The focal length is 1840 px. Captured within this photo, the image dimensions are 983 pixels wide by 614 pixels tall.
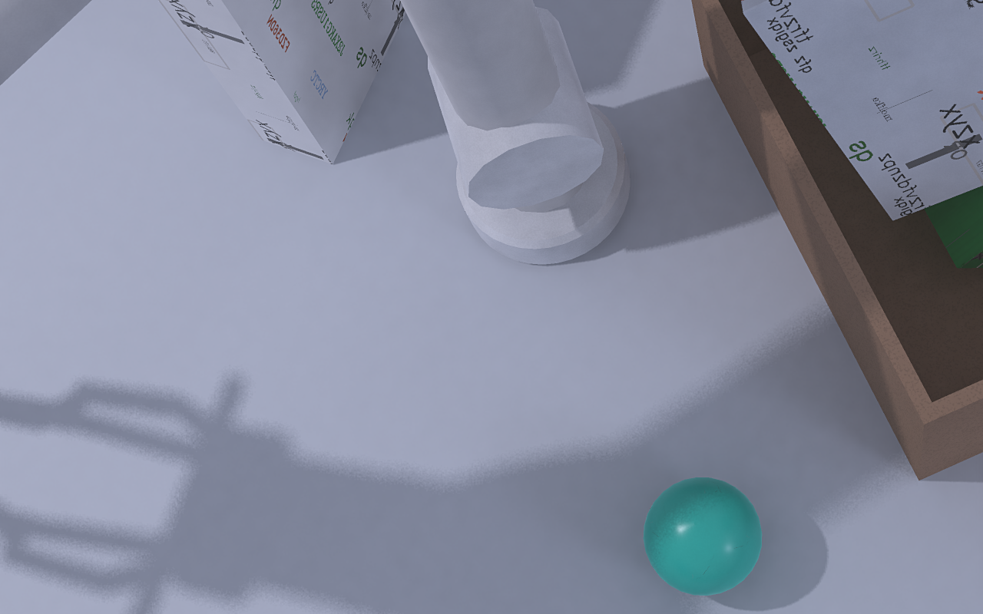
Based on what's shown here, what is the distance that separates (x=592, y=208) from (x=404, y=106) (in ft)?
0.539

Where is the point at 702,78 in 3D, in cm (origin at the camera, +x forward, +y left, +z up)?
(117.3, -13.4, 14.6)

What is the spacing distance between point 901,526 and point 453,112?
1.145 feet

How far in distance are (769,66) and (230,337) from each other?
384 mm

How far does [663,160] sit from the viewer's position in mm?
1159

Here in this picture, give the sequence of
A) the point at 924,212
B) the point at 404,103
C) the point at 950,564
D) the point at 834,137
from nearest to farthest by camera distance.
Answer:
the point at 834,137, the point at 950,564, the point at 924,212, the point at 404,103

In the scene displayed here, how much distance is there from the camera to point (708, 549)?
100.8 centimetres

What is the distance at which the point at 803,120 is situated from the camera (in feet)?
3.763

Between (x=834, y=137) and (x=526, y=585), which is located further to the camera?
(x=526, y=585)

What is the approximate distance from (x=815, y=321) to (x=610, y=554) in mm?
186

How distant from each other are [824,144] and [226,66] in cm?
36.9

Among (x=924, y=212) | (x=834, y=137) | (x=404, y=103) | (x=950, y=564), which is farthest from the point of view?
(x=404, y=103)

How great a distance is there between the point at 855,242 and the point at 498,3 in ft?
1.062

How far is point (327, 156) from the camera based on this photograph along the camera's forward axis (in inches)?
46.91

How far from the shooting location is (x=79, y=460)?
116.8 centimetres

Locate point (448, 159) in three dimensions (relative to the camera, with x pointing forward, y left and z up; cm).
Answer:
(118.9, 2.8, 9.5)

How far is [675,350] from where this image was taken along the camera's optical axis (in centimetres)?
111.6

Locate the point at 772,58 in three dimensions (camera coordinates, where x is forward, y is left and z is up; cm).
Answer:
(116.5, -17.8, 15.7)

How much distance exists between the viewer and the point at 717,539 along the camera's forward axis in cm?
100.9

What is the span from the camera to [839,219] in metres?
1.121

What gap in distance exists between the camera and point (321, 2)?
3.640 feet

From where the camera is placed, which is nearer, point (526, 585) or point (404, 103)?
point (526, 585)
